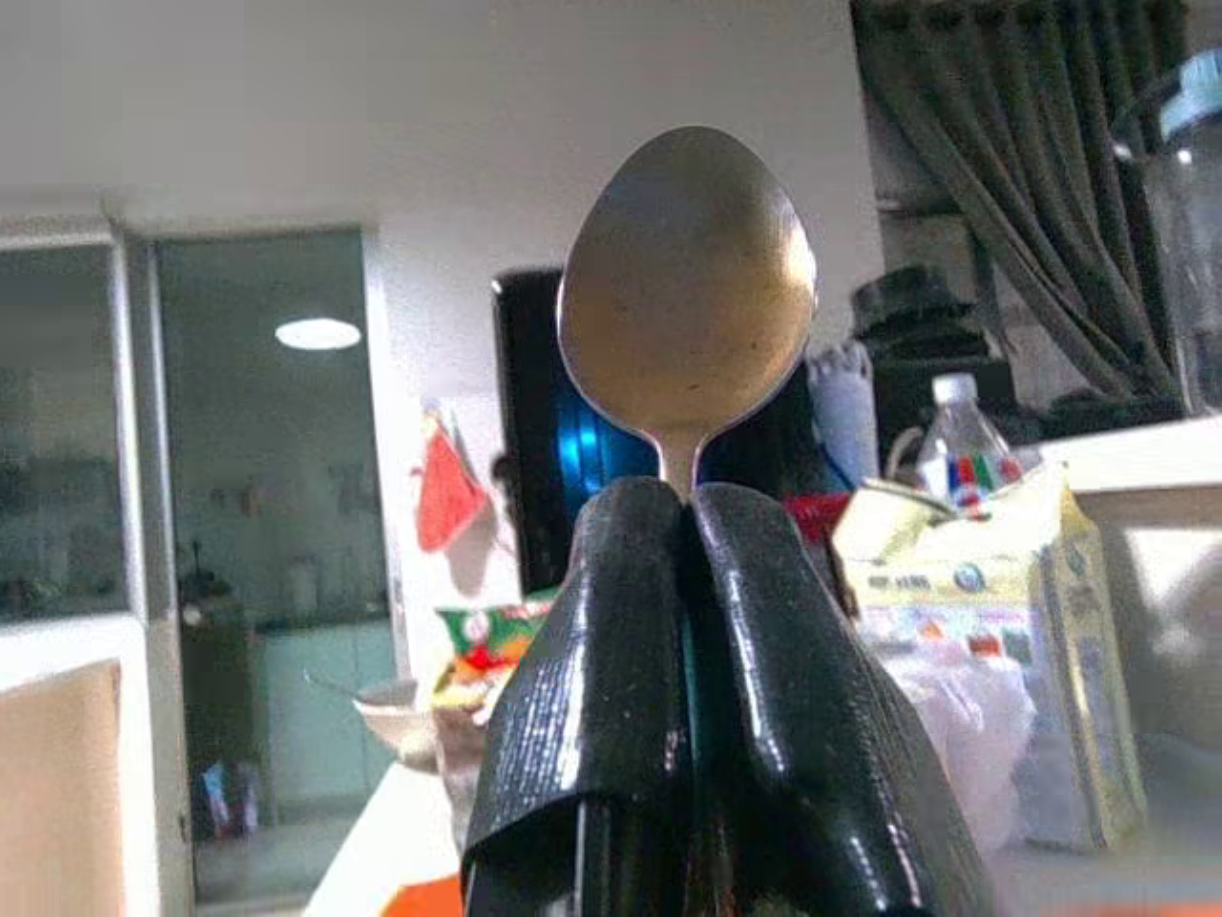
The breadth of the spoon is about 5 centimeters.
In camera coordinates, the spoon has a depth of 13 centimeters.
